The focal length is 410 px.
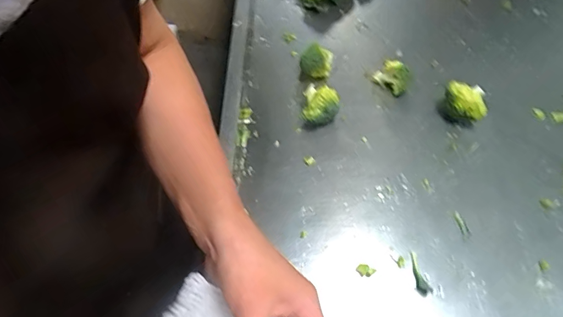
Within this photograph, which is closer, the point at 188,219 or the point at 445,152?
the point at 188,219

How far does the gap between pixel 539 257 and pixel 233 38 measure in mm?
515

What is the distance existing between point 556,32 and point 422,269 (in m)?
0.538

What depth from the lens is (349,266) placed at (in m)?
0.489

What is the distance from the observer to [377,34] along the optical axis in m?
0.709

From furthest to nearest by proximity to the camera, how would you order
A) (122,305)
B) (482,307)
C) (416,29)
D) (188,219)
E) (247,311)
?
(416,29) → (482,307) → (122,305) → (188,219) → (247,311)

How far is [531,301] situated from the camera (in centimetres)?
48.1

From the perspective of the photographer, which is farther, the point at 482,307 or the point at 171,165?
the point at 482,307

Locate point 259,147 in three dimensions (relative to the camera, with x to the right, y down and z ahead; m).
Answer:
(-0.032, -0.015, 0.584)

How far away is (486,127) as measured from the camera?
605 millimetres

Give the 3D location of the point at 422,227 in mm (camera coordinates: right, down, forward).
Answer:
(180, 88, 520)

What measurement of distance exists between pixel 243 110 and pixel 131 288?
0.293 m

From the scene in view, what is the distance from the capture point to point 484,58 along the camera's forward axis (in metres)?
0.676

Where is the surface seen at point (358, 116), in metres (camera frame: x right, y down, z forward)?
(0.114, -0.062, 0.609)

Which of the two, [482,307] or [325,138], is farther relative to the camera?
[325,138]

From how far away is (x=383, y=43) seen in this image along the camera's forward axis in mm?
696

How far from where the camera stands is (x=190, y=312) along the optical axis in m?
0.325

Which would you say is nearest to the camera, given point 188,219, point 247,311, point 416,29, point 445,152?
point 247,311

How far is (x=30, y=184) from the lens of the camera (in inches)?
10.26

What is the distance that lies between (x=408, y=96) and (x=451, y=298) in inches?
11.51

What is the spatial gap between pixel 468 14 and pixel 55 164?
733mm

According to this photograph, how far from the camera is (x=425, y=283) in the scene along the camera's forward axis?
482mm

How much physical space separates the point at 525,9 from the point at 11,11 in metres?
0.847
